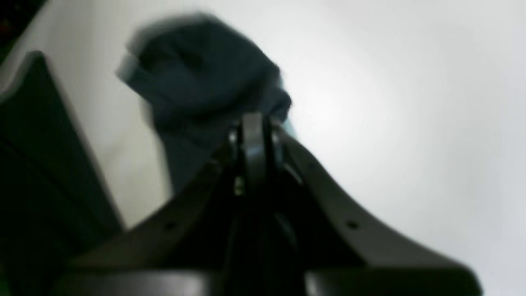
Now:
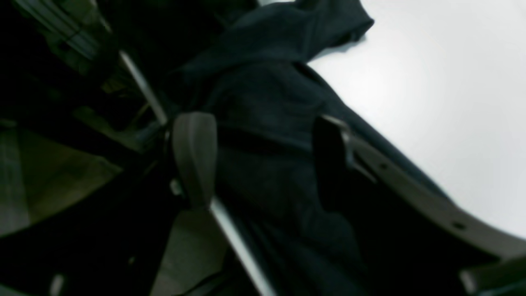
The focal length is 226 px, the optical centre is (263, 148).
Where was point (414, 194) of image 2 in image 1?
on the gripper
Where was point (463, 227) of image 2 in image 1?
on the gripper
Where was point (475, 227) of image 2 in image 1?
on the gripper
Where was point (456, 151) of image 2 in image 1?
out of view
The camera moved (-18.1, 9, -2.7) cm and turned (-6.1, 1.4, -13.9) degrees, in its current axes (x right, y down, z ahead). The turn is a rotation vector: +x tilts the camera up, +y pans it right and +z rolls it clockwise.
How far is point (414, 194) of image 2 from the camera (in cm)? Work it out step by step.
Match in image 1: it moves with the camera, so can't triangulate
Depth: about 6.2 cm
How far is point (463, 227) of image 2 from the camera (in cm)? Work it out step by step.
Match in image 1: it moves with the camera, so can't triangulate
Depth: about 5.0 cm
